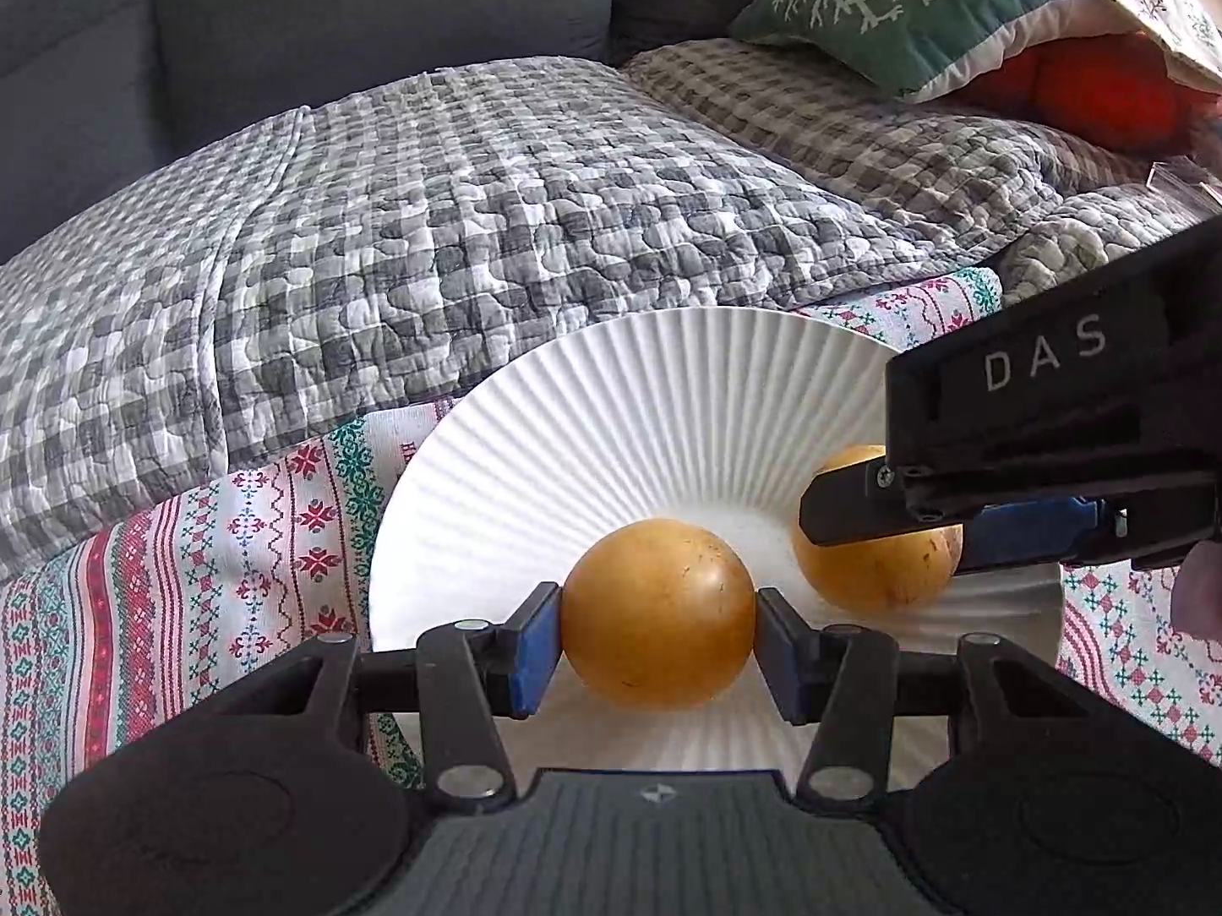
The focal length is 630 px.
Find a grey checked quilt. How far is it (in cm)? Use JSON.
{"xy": [368, 251], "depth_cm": 27.1}
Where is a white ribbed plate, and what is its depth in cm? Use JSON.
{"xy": [701, 415], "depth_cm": 23.7}
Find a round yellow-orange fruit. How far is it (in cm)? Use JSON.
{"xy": [659, 602], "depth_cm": 13.7}
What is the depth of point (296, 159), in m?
0.422
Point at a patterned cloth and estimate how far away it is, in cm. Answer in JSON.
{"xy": [983, 186], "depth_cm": 31.0}
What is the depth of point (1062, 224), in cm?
28.5
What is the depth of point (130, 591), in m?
0.197
